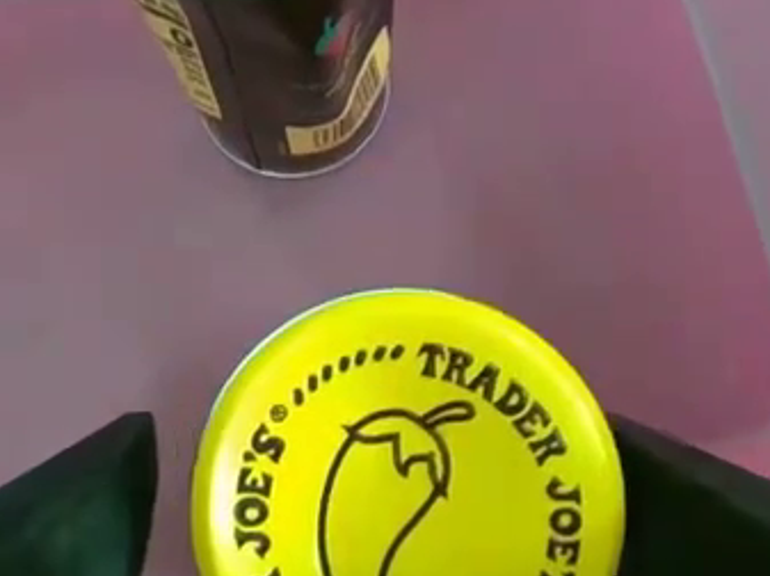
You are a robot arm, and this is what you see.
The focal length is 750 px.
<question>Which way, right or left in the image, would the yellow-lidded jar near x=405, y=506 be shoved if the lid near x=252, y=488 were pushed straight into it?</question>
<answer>right</answer>
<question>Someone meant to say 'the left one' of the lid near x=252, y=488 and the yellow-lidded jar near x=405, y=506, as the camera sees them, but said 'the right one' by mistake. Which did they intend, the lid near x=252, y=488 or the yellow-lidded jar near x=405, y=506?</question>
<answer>the lid</answer>
